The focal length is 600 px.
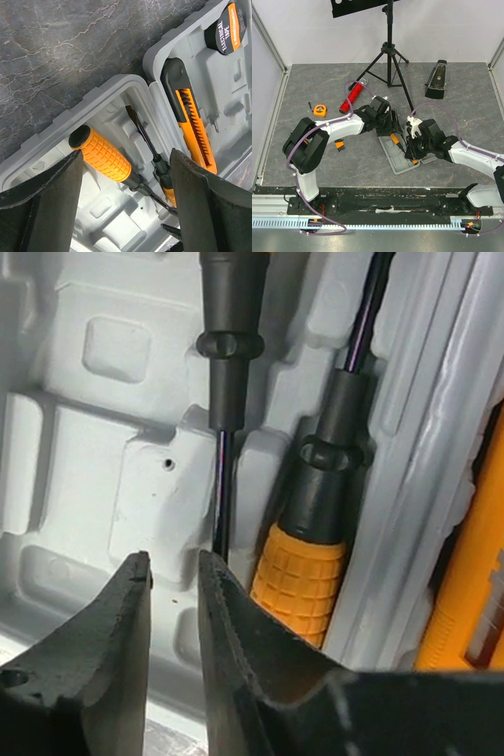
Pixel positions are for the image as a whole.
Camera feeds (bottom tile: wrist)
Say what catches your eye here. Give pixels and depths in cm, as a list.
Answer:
- thinner screwdriver [301, 577]: 15.0 cm

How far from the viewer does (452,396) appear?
0.427 feet

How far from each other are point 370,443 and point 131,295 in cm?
7.7

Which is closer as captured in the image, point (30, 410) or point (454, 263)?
point (454, 263)

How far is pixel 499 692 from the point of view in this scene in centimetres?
3.5

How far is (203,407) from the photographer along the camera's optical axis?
0.156m

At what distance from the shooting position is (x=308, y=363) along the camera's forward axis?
0.147 meters

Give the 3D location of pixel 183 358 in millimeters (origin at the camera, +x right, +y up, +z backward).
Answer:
(-19, 40, -162)

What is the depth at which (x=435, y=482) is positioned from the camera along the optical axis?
13.6cm

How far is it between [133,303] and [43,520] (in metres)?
0.073

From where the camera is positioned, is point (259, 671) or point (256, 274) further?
point (256, 274)

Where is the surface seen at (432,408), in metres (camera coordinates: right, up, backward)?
(0.038, 0.020, -0.132)

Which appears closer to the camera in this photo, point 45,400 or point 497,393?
point 497,393

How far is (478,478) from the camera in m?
0.140

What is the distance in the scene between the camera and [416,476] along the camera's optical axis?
0.449 feet

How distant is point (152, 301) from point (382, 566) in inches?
3.63

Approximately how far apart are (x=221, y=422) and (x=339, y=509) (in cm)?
3.6

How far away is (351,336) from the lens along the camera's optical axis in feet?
0.458
